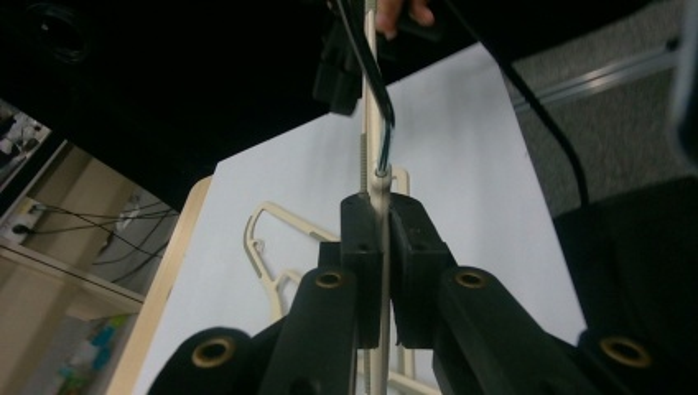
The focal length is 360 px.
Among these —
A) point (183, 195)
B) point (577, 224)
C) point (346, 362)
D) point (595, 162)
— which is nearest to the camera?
point (346, 362)

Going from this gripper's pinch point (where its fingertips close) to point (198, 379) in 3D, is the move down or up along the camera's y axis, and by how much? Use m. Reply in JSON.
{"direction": "down", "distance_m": 0.018}

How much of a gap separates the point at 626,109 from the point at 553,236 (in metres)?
0.954

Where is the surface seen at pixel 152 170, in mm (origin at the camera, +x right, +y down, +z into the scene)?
(-734, -103, 1324)

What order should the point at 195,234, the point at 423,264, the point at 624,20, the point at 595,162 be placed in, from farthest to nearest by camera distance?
the point at 624,20 > the point at 595,162 > the point at 195,234 > the point at 423,264

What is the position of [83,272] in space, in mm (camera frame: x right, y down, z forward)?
(-1060, 297, 1410)

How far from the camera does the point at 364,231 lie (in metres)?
0.087

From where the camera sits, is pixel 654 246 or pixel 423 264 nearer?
pixel 423 264

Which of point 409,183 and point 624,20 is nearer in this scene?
point 409,183

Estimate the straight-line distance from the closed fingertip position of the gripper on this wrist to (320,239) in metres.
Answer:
0.306

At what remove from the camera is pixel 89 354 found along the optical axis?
158.7 cm

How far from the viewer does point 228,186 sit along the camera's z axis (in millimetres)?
593

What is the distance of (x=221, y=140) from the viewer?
4.364ft

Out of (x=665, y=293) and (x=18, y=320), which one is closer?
(x=665, y=293)

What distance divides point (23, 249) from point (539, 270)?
164.1 cm

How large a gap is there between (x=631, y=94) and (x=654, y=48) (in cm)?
18.2

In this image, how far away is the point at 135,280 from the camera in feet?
5.780

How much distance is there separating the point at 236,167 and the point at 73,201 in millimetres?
1215

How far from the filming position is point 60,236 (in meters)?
1.364

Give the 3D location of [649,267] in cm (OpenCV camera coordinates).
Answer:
(28.6, 6.6, 33.7)

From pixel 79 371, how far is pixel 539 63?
7.286 ft

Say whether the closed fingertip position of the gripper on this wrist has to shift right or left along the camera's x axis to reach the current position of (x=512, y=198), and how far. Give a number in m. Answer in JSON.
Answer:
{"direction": "right", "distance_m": 0.139}

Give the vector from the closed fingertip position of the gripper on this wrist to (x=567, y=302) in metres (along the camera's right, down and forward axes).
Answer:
(0.147, 0.068, 0.142)

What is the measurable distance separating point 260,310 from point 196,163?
1.146 meters

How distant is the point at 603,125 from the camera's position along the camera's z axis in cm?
98.6

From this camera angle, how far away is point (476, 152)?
37.3 centimetres

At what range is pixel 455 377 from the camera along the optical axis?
6.8 centimetres
